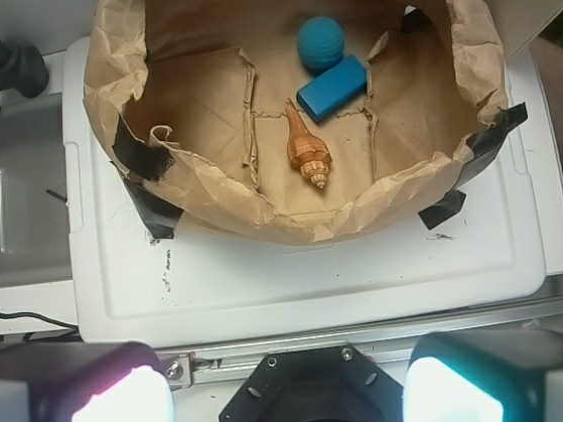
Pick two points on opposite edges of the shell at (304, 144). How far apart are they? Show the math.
Actual span ≈ 2.8 cm
Edge pixels: (288, 157), (315, 136)
Apparent span = √((315 - 288)² + (157 - 136)²) = 34 px
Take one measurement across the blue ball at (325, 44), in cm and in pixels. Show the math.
Actual span ≈ 3.9 cm
Edge pixels: (297, 44), (343, 44)
Apparent span = 343 - 297 = 46 px
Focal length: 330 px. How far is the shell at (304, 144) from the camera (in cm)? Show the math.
Distance from the camera = focal length × actual span / apparent span = 330 × 2.8 / 34 = 27.2 cm
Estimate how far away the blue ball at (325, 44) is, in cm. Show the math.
Distance from the camera = focal length × actual span / apparent span = 330 × 3.9 / 46 = 28.0 cm
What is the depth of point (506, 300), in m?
0.284
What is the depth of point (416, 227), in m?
0.284
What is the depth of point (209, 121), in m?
0.292
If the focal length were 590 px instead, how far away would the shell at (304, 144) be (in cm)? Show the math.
Distance from the camera = focal length × actual span / apparent span = 590 × 2.8 / 34 = 48.6 cm
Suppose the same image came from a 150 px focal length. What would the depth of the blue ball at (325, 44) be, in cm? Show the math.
Distance from the camera = focal length × actual span / apparent span = 150 × 3.9 / 46 = 12.7 cm
